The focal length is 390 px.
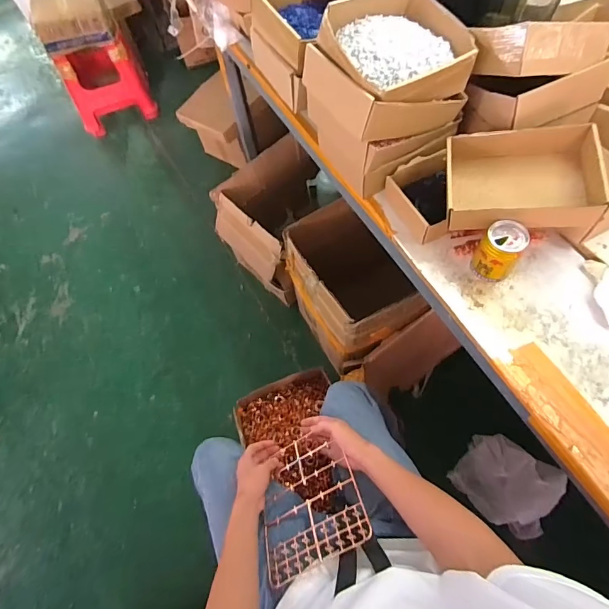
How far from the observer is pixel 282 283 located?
4.144 feet

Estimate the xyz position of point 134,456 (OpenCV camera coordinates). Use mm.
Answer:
(-528, 471, 1218)

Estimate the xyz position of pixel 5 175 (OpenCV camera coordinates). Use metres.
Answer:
(-1.292, -0.559, 1.699)

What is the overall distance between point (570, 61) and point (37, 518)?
1.650m

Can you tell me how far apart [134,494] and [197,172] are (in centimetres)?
121.1

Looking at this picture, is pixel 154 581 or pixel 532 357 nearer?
pixel 532 357

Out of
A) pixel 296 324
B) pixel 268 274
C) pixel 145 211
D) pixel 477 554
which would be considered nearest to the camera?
pixel 477 554

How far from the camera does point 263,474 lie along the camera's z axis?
669 millimetres

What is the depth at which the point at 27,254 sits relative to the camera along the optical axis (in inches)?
62.27

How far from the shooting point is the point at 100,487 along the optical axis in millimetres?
1185

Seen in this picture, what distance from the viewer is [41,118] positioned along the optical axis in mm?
1858

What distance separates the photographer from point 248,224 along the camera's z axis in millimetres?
1165

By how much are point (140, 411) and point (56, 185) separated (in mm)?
1098

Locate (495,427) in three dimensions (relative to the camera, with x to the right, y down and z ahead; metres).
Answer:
(0.518, 0.334, 1.066)

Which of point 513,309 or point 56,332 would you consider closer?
point 513,309

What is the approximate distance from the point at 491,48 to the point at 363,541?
2.481 ft

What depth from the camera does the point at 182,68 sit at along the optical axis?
190.8cm

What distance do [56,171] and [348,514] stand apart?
6.069 feet

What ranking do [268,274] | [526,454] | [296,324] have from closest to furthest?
[526,454]
[268,274]
[296,324]

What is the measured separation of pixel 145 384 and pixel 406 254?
996 millimetres

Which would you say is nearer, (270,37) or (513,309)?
(513,309)

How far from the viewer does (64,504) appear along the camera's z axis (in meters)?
1.163

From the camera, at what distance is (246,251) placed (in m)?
1.247
